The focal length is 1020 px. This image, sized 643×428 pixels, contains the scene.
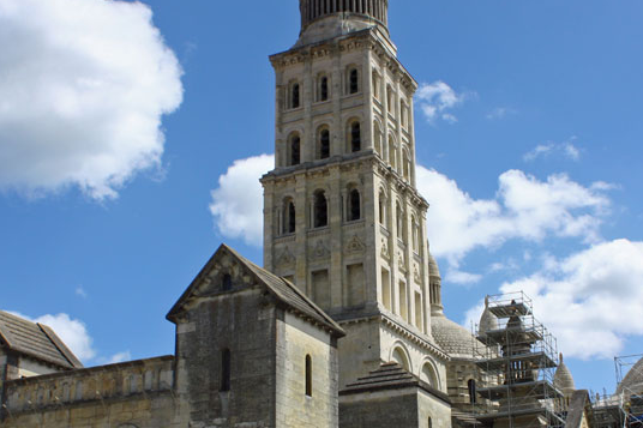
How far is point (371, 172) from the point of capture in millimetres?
53009

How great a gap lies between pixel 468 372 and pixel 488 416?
10121mm

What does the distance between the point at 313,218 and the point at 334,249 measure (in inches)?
105

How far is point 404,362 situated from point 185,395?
21.0 metres

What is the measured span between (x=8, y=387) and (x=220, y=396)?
28.3 ft

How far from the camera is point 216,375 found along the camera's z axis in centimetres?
3156

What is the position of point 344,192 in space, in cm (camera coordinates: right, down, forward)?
(124, -112, 5378)

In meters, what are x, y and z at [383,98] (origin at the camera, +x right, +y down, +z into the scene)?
(3.46, -6.41, 57.40)

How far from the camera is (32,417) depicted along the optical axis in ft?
112

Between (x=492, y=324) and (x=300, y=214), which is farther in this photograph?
(x=492, y=324)

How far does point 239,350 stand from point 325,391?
344 centimetres

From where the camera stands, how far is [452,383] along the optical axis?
193 feet

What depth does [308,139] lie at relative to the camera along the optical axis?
56.4m

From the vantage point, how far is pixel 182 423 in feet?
103

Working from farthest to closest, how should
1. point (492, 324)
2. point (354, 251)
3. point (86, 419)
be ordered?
point (492, 324)
point (354, 251)
point (86, 419)

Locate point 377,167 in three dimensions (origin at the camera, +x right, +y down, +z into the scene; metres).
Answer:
(2.91, -2.42, 53.26)

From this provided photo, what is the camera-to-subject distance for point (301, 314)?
32.3 meters

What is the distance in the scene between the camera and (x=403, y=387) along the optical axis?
1371 inches

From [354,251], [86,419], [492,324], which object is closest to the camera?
[86,419]

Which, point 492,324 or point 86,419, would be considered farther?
point 492,324

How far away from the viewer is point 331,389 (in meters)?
33.2

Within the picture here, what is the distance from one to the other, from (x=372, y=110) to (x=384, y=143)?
2171 millimetres
